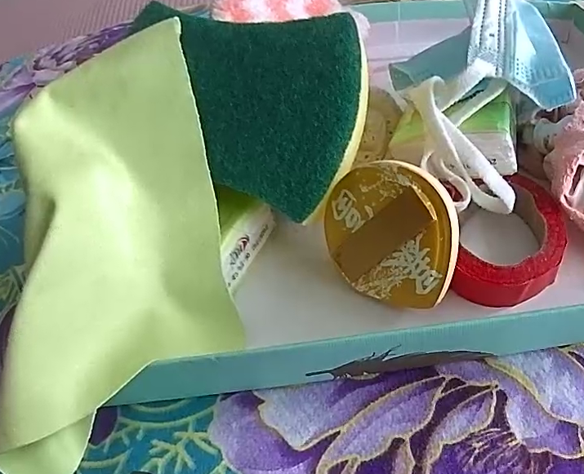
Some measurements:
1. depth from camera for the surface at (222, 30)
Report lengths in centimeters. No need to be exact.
17 centimeters
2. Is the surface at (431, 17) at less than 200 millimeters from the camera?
no
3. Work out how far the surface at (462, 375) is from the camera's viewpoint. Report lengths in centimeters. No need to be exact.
16 centimeters
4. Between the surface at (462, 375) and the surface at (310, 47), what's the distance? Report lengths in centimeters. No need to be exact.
12 centimeters
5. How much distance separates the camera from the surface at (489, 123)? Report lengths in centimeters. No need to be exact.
17 centimeters
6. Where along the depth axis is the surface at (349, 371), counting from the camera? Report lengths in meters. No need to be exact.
0.16 meters
